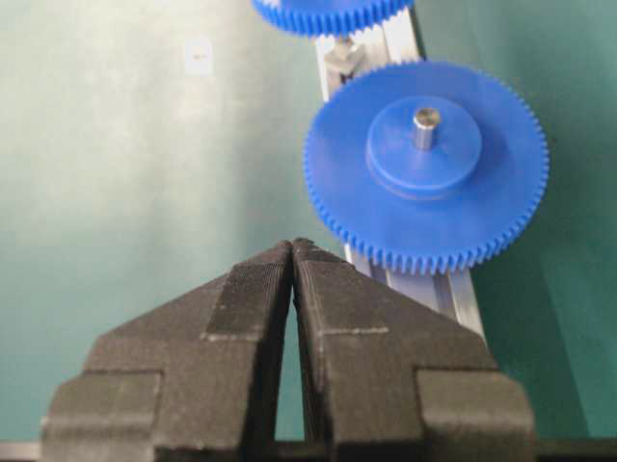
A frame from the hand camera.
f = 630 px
The physical width of the larger gear near (440, 209) comes out to 12 cm.
In this image, the depth of the larger gear near (440, 209) is roughly 30 cm.
